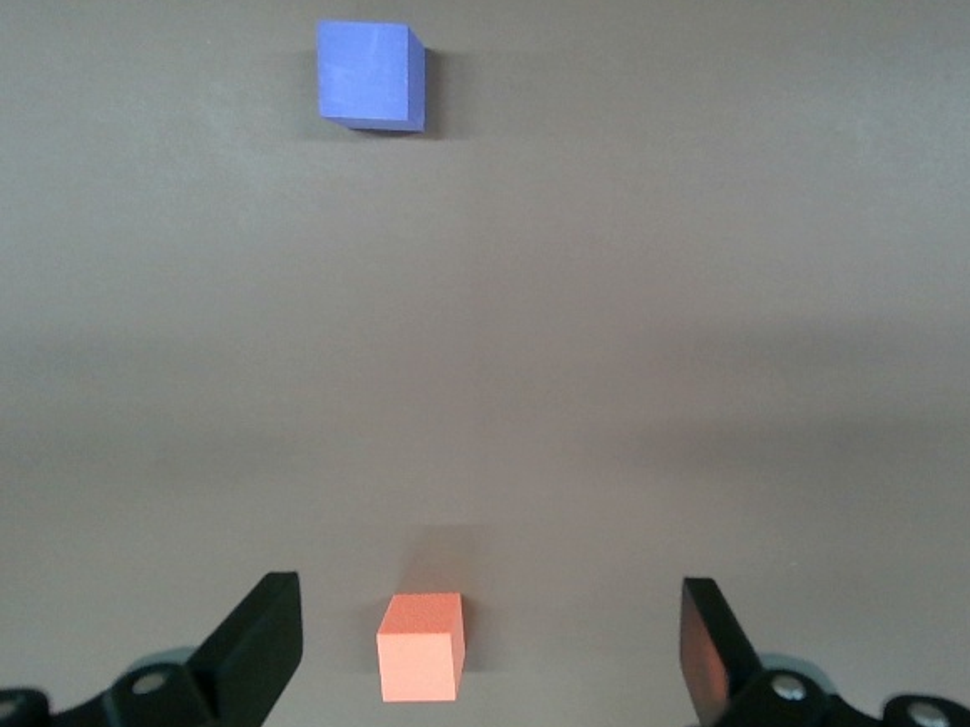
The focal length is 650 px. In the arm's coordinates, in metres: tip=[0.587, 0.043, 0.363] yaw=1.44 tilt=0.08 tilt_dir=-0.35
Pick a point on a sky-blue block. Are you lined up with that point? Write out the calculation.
Sky-blue block: pixel (370, 59)
Spot straight below the gripper: (528, 343)
Error right in the picture ≈ -0.098 m
Error up in the picture ≈ 0.200 m
Picture right, in the arm's axes = (cos(yaw), sin(yaw)) = (cos(1.44), sin(1.44)) = (0.130, 0.991)
Picture up, in the arm's axes = (-sin(yaw), cos(yaw)) = (-0.991, 0.130)
Move = error right × picture right + error up × picture up = -0.098 × (0.130, 0.991) + 0.200 × (-0.991, 0.130) = (-0.211, -0.071) m
Target = tip + move = (0.587, 0.043) + (-0.211, -0.071) = (0.376, -0.028) m
Length of the move = √((-0.211)² + (-0.071)²) = 0.223 m
Lined up (within 0.02 m)? 0.223 ≥ 0.02, so no
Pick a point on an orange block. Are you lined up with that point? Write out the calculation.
Orange block: pixel (422, 630)
Spot straight below the gripper: (528, 343)
Error right in the picture ≈ -0.089 m
Error up in the picture ≈ -0.229 m
Picture right, in the arm's axes = (cos(yaw), sin(yaw)) = (cos(1.44), sin(1.44)) = (0.130, 0.991)
Picture up, in the arm's axes = (-sin(yaw), cos(yaw)) = (-0.991, 0.130)
Move = error right × picture right + error up × picture up = -0.089 × (0.130, 0.991) + (-0.229) × (-0.991, 0.130) = (0.215, -0.118) m
Target = tip + move = (0.587, 0.043) + (0.215, -0.118) = (0.802, -0.075) m
Length of the move = √(0.215² + (-0.118)²) = 0.245 m
Lined up (within 0.02 m)? 0.245 ≥ 0.02, so no
